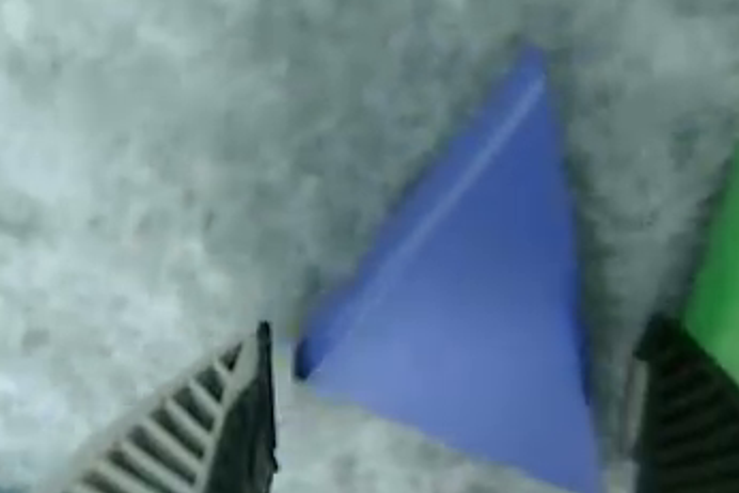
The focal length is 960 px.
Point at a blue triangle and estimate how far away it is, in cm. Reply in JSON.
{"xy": [449, 336], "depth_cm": 11.0}
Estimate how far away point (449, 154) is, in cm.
10.2
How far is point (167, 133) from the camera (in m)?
0.103
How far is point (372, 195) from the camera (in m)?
0.108
